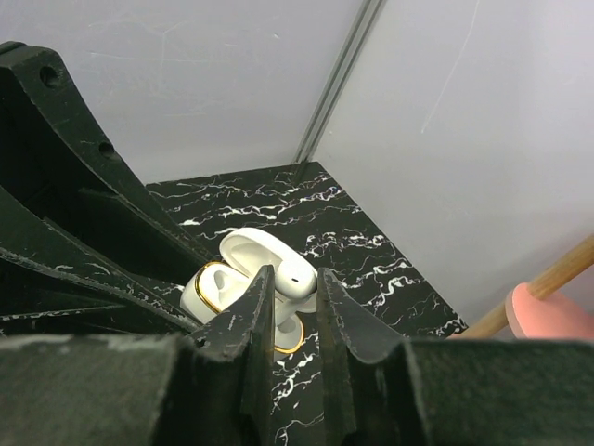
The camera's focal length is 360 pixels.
Prompt: I'd like the distance from the camera to the point at (486,18).
Options: 189 cm | 32 cm | 57 cm | 104 cm
Response: 57 cm

Prompt: What distance separates the point at (437,244) from the camera?
Options: 23 cm | 50 cm | 73 cm | 33 cm
Response: 73 cm

Prompt: Estimate the distance from the camera to the point at (499,295).
Options: 66 cm | 32 cm
Response: 66 cm

Prompt: How far off is the point at (195,151) from whoever took this picture?
Options: 115 cm | 74 cm
Response: 74 cm

Prompt: Tell me how far into the scene the point at (425,325) sits, measured from the camera.
Options: 47 cm | 68 cm
Response: 68 cm

Prompt: Verify: the point at (341,147) has smaller depth from the camera than the point at (139,114).
Options: Yes | No
Response: No

